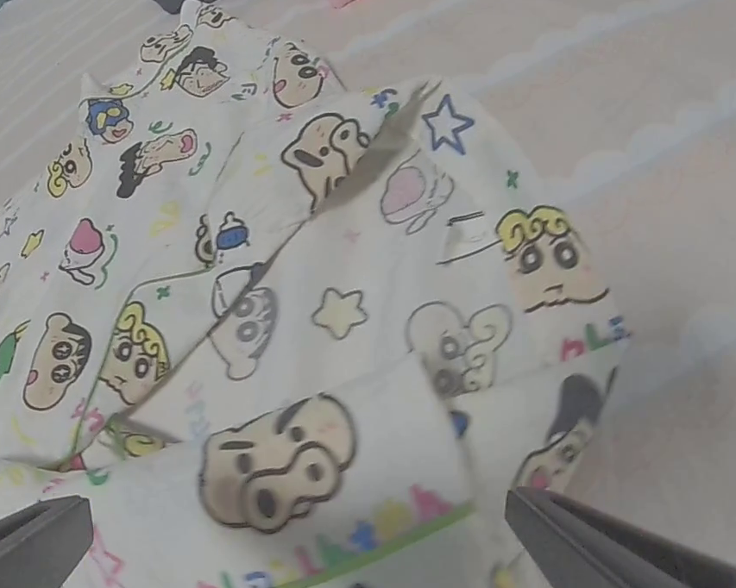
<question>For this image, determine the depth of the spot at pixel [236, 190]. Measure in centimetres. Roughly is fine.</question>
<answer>20 centimeters</answer>
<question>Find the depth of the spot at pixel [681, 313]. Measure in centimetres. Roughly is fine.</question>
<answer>15 centimeters</answer>
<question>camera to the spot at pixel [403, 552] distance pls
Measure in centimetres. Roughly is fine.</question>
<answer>11 centimeters</answer>
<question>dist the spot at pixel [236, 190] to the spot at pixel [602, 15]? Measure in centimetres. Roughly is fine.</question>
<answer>22 centimeters</answer>
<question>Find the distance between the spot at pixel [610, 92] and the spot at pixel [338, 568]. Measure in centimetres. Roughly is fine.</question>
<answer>22 centimeters</answer>
